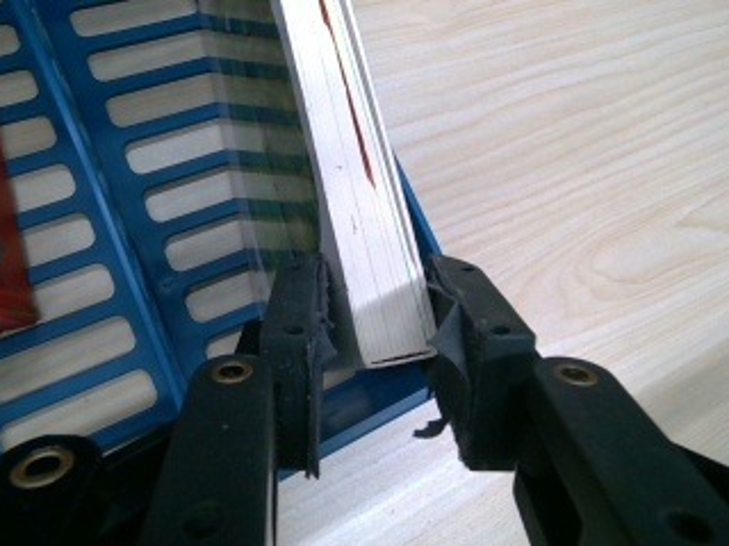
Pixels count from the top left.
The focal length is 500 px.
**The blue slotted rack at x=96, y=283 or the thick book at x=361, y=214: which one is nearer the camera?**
The thick book.

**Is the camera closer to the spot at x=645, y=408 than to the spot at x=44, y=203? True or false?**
False.

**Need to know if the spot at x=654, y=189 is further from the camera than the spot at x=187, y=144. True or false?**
True.

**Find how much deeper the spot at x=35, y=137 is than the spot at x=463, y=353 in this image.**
4.7 inches.

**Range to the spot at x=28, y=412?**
7.2 inches.

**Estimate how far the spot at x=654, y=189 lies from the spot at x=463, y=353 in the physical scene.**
10.7 inches.

